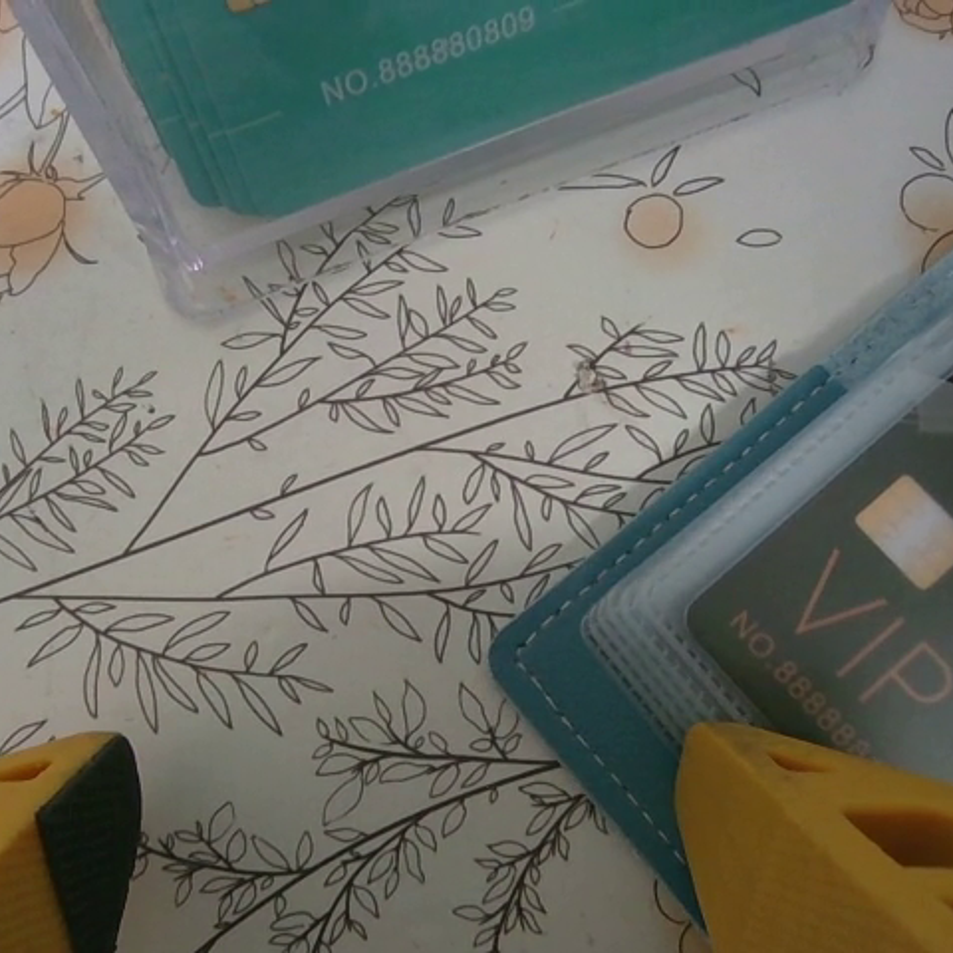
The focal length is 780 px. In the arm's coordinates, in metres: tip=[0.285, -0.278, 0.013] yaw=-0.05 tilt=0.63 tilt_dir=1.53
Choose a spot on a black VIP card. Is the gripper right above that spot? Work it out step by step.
Black VIP card: pixel (872, 626)
Spot straight below the gripper: (407, 759)
Error right in the picture ≈ 0.053 m
Error up in the picture ≈ 0.016 m
Picture right, in the arm's axes = (cos(yaw), sin(yaw)) = (cos(-0.05), sin(-0.05)) = (0.999, -0.050)
Picture up, in the arm's axes = (-sin(yaw), cos(yaw)) = (0.050, 0.999)
Move = error right * picture right + error up * picture up = 0.053 * (0.999, -0.050) + 0.016 * (0.050, 0.999) = (0.054, 0.013) m
Goal = tip + move = (0.285, -0.278) + (0.054, 0.013) = (0.339, -0.265) m
Distance to move = sqrt(0.054^2 + 0.013^2) = 0.056 m
Lined up (within 0.02 m)? 0.056 >= 0.02, so no
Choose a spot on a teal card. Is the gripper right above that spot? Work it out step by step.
Teal card: pixel (286, 104)
Spot straight below the gripper: (407, 759)
Error right in the picture ≈ -0.012 m
Error up in the picture ≈ 0.078 m
Picture right, in the arm's axes = (cos(yaw), sin(yaw)) = (cos(-0.05), sin(-0.05)) = (0.999, -0.050)
Picture up, in the arm's axes = (-sin(yaw), cos(yaw)) = (0.050, 0.999)
Move = error right * picture right + error up * picture up = -0.012 * (0.999, -0.050) + 0.078 * (0.050, 0.999) = (-0.008, 0.079) m
Goal = tip + move = (0.285, -0.278) + (-0.008, 0.079) = (0.277, -0.199) m
Distance to move = sqrt((-0.008)^2 + 0.079^2) = 0.079 m
Lined up (within 0.02 m)? 0.079 >= 0.02, so no
